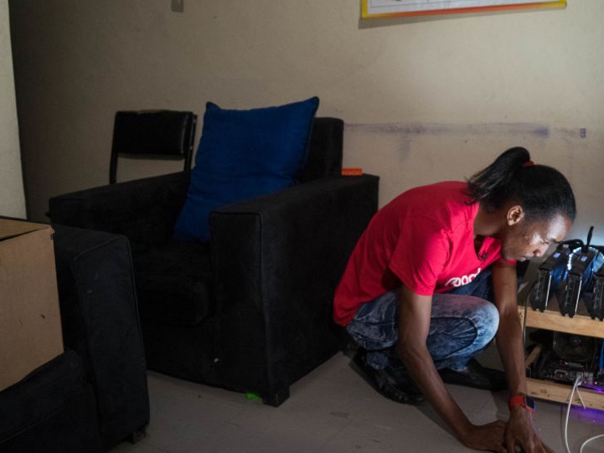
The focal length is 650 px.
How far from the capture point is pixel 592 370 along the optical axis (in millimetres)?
1808

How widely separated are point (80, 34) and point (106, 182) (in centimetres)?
74

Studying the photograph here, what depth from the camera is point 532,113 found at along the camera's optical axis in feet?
6.92

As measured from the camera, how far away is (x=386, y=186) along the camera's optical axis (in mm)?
2432

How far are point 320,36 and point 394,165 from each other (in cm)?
57

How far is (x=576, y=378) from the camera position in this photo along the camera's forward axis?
1.79 metres

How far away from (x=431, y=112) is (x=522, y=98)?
31 cm

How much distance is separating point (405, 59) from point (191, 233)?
38.6 inches

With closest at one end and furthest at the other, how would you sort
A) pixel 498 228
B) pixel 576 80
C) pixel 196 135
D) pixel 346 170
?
pixel 498 228 < pixel 576 80 < pixel 346 170 < pixel 196 135

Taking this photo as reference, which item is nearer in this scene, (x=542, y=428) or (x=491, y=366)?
(x=542, y=428)

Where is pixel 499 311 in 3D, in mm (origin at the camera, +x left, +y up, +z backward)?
(-563, -241, -1839)

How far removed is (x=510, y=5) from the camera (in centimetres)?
207

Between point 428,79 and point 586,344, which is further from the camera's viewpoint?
point 428,79

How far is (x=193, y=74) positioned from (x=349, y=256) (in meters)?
1.18

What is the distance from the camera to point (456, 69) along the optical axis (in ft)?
7.24

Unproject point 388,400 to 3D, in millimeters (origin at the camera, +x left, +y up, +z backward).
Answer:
(-258, -520, -1936)

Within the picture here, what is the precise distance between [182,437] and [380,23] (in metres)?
1.54

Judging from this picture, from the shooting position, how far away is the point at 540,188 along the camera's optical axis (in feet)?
4.84

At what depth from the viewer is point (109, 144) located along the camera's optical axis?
3.24 metres

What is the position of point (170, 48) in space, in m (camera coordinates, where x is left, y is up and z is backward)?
(0.58, 0.79, -2.88)

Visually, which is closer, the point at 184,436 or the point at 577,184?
the point at 184,436

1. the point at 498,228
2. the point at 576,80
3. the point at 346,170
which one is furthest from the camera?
the point at 346,170

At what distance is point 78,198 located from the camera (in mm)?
2072
